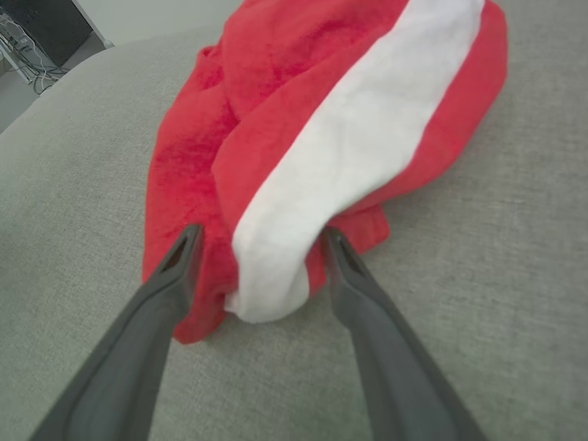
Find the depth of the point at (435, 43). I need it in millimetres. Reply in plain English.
From where the picture was taken, the point at (435, 43) is about 124 millimetres away.
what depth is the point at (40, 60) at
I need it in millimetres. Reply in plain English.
Relative to the camera, the point at (40, 60) sits at a depth of 1533 millimetres.
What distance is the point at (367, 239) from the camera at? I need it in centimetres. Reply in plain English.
The camera is separated from the point at (367, 239) by 12.7 centimetres.
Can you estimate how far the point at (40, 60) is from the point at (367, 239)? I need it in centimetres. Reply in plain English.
The estimated distance from the point at (40, 60) to the point at (367, 239) is 224.3 centimetres.
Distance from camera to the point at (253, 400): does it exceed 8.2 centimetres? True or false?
true
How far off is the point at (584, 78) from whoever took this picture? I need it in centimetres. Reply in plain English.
From the lens, the point at (584, 78) is about 17.0 centimetres away.
